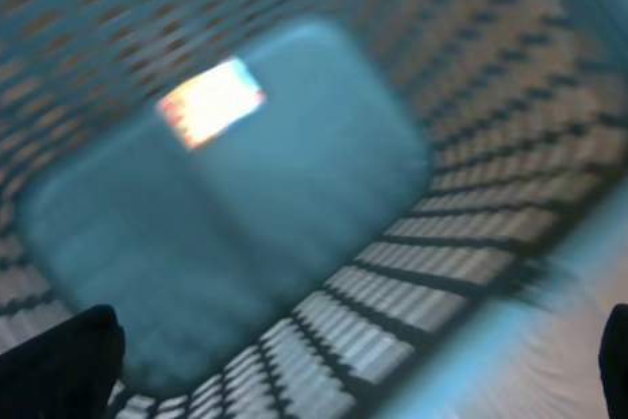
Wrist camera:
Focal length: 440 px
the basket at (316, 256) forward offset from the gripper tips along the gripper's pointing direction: 10.7 in
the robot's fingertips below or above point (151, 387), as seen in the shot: above
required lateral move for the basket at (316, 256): left
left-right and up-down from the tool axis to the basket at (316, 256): left by 0.8 in, down by 7.1 in
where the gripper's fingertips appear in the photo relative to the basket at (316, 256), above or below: below
